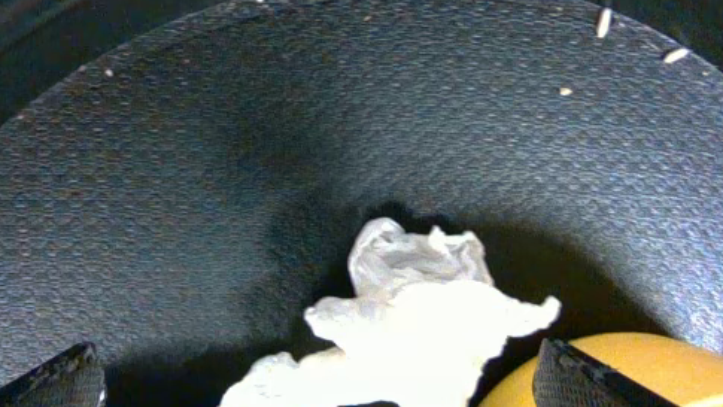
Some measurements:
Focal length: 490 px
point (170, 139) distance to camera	12.0 cm.
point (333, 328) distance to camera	12.3 cm.
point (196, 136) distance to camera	12.1 cm.
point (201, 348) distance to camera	13.5 cm.
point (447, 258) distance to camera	12.8 cm.
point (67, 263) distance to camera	12.2 cm.
